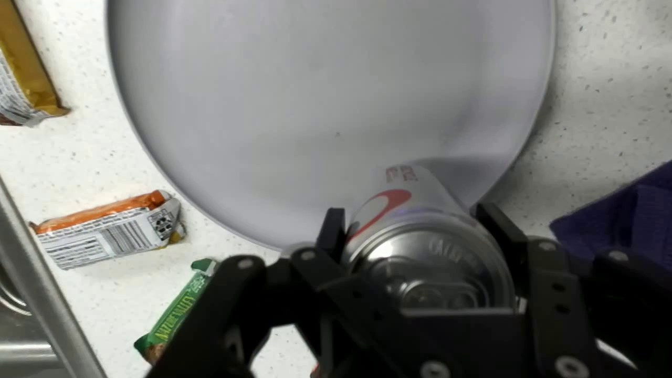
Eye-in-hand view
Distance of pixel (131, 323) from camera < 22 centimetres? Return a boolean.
false
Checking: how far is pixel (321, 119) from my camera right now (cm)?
25.4 centimetres
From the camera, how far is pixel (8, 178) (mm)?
308 millimetres
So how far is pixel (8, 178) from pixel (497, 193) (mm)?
375 millimetres
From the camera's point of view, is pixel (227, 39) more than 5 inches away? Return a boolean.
true
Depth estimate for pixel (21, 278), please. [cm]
34.6 centimetres
